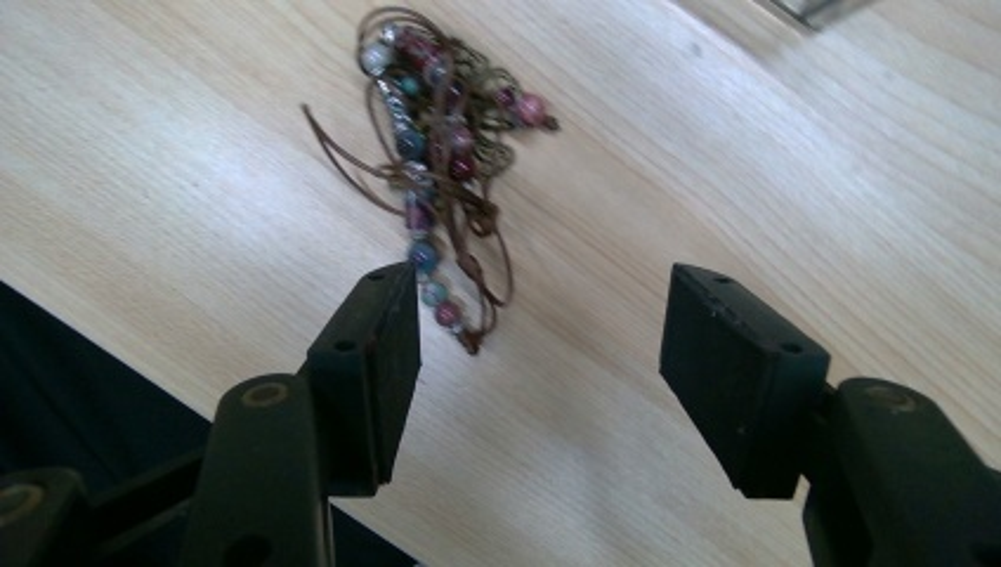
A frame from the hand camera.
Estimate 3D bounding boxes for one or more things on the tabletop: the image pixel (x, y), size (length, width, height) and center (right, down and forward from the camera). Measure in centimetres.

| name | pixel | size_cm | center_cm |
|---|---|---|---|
| beaded cord necklace | [440, 114] | [9.6, 6.0, 1.9] | [-1.5, -3.4, 14.4] |

